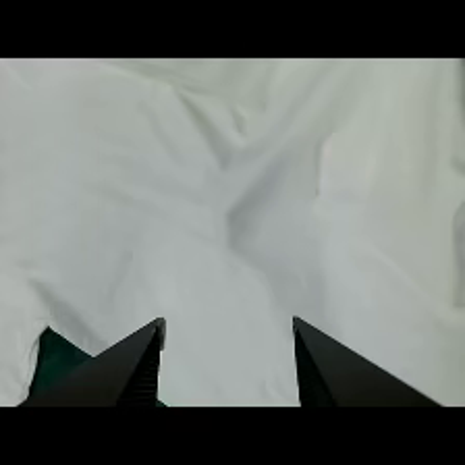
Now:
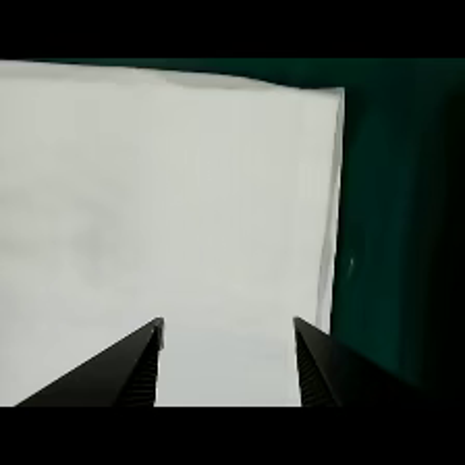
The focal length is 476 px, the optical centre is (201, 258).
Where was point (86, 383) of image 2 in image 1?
on the gripper
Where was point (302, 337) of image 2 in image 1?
on the gripper
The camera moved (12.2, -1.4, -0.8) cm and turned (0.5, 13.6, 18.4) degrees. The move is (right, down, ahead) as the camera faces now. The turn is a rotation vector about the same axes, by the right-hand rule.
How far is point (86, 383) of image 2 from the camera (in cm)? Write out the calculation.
In image 1: it moves with the camera, so can't triangulate
Depth ≈ 11.6 cm
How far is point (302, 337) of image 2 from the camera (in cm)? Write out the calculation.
In image 1: it moves with the camera, so can't triangulate
Depth ≈ 14.9 cm
